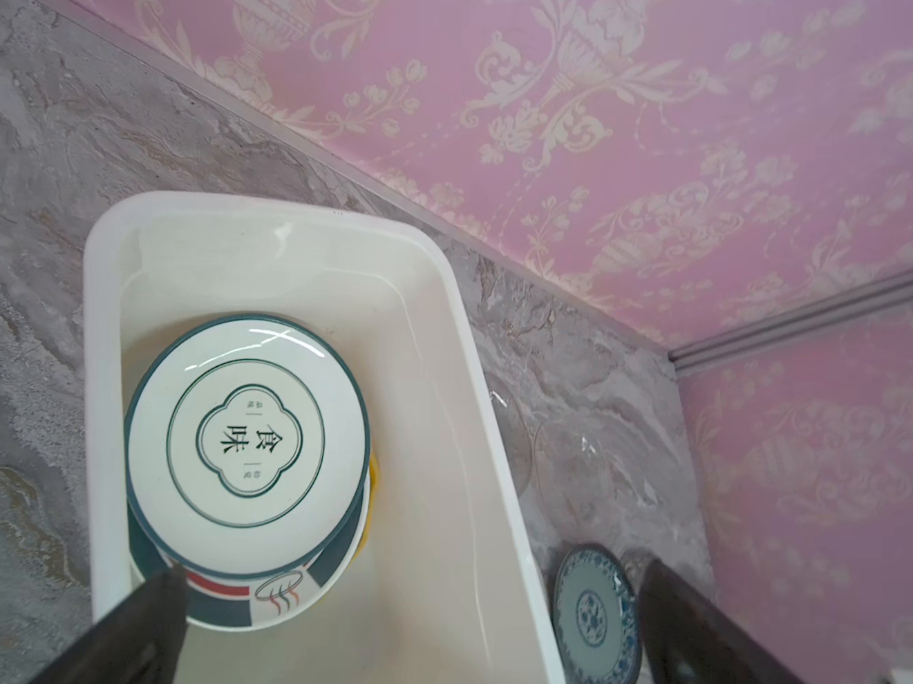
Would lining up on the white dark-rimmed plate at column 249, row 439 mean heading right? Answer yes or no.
No
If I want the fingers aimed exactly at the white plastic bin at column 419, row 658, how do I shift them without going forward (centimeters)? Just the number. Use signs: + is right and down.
(+0.9, +28.7)
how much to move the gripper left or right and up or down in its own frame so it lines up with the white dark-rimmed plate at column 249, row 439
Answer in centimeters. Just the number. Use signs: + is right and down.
(-12.0, +14.3)
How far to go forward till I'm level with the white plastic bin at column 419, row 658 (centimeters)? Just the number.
15.1
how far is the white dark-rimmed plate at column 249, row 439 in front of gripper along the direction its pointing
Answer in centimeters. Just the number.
21.9
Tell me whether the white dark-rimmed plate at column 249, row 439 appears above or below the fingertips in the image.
Above
